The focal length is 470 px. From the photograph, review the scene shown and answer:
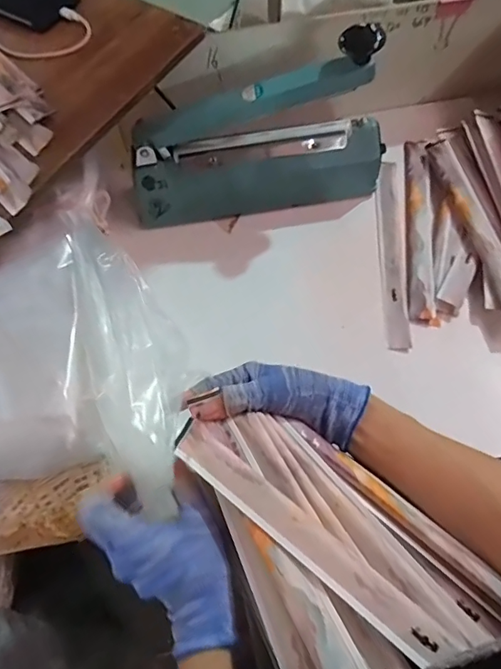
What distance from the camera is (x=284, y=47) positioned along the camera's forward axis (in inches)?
23.30

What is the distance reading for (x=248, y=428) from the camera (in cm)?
36.0

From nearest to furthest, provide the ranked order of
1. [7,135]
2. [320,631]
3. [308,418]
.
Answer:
[320,631] < [308,418] < [7,135]

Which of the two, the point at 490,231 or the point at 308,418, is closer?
the point at 308,418

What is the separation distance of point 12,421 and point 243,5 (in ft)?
5.158

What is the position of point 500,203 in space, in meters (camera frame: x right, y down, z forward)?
(0.298, -0.156, 0.565)

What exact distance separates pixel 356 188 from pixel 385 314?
0.584ft

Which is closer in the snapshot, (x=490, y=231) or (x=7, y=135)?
(x=7, y=135)

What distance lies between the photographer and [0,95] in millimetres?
482

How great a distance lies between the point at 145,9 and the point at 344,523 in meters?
0.600

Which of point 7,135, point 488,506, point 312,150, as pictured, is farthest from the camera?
point 312,150

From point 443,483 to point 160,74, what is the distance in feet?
1.627

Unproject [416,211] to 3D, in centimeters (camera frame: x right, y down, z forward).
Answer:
(21.2, -15.7, 60.5)

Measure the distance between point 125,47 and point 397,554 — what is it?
571 millimetres

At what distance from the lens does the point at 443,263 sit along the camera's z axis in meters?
0.564

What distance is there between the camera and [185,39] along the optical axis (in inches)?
21.20

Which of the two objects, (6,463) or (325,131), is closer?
(6,463)

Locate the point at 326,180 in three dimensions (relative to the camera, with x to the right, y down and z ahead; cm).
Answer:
(9.7, -19.6, 60.2)

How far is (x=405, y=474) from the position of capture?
355 mm

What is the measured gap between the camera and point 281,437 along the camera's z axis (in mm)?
359

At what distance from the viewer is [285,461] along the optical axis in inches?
13.62

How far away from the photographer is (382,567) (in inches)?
12.23

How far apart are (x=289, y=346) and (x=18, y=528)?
0.336 m
